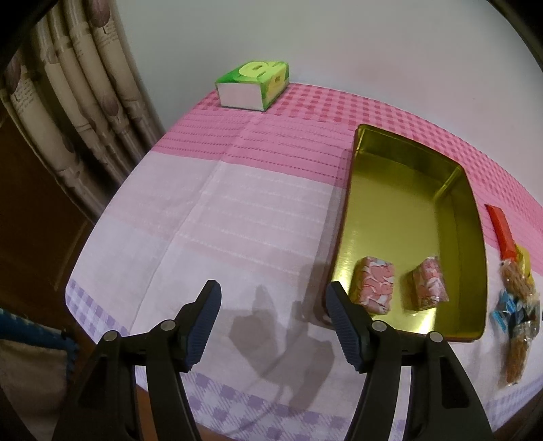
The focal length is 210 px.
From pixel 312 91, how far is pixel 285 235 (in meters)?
0.35

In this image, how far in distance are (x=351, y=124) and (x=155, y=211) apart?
0.33 m

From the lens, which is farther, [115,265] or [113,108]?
[113,108]

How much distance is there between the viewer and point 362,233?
0.681 ft

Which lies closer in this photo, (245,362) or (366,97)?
(245,362)

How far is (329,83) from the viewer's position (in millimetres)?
371

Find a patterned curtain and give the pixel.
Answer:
[85, 102]

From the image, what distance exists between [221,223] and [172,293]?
0.300 ft

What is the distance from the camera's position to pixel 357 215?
0.22 metres

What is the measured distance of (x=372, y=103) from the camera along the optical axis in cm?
34.8

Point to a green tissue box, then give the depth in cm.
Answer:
(253,84), 28.5 cm

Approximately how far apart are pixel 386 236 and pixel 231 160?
216 millimetres

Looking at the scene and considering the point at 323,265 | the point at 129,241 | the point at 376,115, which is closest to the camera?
the point at 323,265

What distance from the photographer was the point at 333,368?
5.82 inches

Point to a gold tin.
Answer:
(471, 237)

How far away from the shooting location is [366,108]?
0.34 meters

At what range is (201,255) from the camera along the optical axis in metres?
0.20

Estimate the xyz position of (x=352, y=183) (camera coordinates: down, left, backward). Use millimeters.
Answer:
(-57, -99, -240)

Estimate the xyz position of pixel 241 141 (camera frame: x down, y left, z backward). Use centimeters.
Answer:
(-13.1, 4.6, -28.9)

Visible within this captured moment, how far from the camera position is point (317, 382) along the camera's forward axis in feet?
0.47
